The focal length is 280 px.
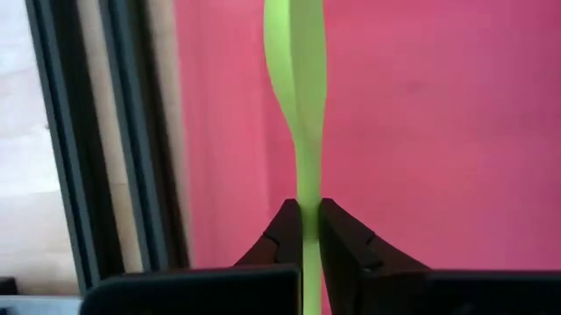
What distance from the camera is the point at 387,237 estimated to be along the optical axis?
0.155 m

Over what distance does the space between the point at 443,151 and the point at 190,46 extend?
155mm

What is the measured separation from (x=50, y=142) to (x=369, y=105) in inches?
8.75

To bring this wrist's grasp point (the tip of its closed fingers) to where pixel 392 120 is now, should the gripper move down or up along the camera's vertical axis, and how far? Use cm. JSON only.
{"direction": "up", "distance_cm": 4.0}

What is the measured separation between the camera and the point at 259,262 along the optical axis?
0.202 feet

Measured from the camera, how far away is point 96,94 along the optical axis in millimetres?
191

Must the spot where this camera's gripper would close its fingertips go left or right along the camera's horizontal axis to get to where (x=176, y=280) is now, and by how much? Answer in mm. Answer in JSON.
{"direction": "left", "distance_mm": 23}

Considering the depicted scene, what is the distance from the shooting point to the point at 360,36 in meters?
0.146

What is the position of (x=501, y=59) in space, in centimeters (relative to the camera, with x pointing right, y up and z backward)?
(10.3, 4.8, -13.2)

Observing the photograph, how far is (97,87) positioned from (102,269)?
12.4cm

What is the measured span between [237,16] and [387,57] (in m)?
0.086

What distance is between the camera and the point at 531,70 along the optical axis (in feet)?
0.424

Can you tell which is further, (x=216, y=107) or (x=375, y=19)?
(x=216, y=107)

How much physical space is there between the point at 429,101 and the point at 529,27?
0.051 meters

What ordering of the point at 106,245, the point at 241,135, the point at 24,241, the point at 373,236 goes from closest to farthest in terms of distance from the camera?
the point at 373,236, the point at 241,135, the point at 106,245, the point at 24,241

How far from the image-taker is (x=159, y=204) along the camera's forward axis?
181mm

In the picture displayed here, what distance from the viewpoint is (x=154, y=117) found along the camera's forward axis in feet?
0.604

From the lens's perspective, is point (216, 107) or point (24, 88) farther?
point (24, 88)

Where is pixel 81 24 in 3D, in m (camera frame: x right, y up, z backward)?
(-0.136, 0.092, -0.189)

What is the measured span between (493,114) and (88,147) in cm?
24.1

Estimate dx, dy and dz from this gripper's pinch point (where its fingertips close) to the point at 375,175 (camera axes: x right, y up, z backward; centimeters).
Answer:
(4.0, 1.1, -4.3)

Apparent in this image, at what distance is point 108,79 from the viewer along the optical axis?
18.7 cm

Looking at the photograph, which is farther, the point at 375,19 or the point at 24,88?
the point at 24,88

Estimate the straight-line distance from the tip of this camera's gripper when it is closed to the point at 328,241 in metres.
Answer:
0.028

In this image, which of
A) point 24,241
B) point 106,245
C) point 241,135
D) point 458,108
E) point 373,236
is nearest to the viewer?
point 373,236

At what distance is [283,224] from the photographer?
0.270ft

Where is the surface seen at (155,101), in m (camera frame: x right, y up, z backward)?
(-0.082, 0.038, -0.183)
